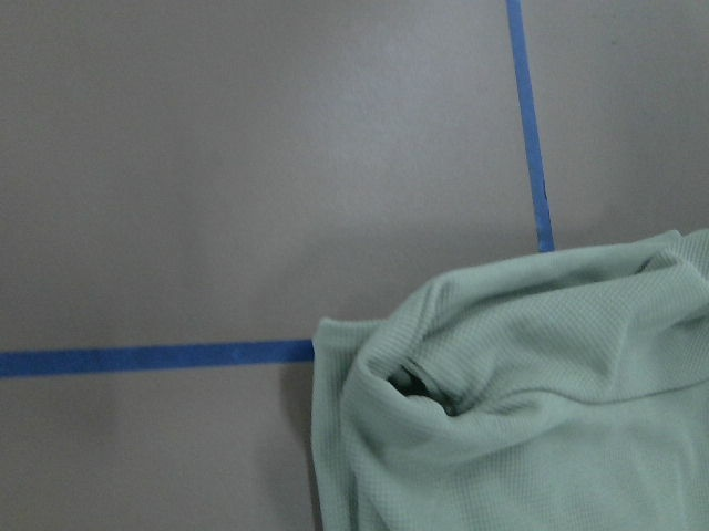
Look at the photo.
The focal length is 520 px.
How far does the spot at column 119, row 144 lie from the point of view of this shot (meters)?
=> approximately 0.220 meters
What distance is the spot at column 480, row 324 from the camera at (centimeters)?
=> approximately 22.6 centimeters
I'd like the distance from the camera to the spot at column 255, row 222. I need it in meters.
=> approximately 0.231 meters
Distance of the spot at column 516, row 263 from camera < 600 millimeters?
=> yes
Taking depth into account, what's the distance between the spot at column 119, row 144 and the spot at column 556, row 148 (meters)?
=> approximately 0.228 meters
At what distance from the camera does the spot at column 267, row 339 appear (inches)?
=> approximately 8.8 inches
